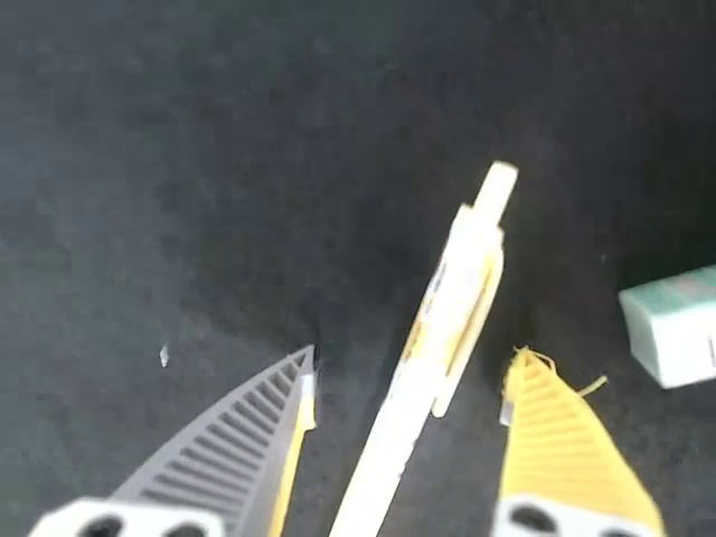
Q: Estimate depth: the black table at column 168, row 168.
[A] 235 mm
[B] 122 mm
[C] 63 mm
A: B
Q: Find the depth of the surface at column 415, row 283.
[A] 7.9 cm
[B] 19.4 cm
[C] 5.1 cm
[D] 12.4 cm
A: D
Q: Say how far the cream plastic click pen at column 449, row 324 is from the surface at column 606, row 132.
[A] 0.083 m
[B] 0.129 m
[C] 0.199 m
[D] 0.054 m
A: D
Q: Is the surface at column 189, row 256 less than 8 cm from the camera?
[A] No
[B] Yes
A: A
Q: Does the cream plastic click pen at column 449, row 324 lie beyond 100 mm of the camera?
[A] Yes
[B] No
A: A
